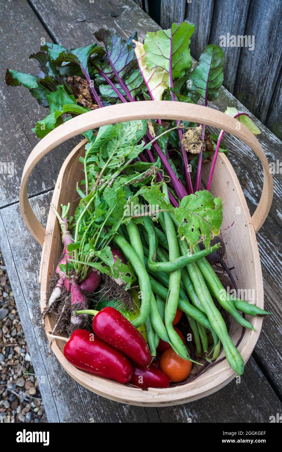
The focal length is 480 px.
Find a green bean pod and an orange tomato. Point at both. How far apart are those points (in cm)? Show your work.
Green bean pod: pixel (172, 285), depth ≈ 56.8 cm
Orange tomato: pixel (175, 366), depth ≈ 55.9 cm
Offset in the image plane ≈ 9.4 cm
Depth offset = 56.8 - 55.9 = 0.9 cm
Distance = √(offset in the image plane² + depth offset²) = √(9.4² + 0.9²) = 9.4 cm
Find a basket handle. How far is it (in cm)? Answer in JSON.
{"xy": [135, 114], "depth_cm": 47.3}
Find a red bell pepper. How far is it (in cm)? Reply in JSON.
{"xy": [120, 334], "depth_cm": 53.5}
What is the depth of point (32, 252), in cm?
70.5
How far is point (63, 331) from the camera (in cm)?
57.9
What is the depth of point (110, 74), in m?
0.698
